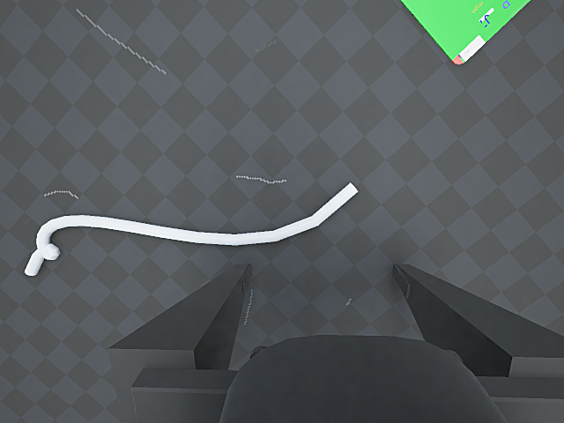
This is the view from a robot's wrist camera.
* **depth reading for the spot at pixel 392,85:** 12.1 cm
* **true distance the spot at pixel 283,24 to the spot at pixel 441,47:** 6.2 cm
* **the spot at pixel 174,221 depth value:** 13.7 cm
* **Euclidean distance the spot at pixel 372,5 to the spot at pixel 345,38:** 1.5 cm
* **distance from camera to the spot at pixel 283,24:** 11.9 cm
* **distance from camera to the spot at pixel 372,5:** 11.6 cm
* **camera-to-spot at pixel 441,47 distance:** 11.7 cm
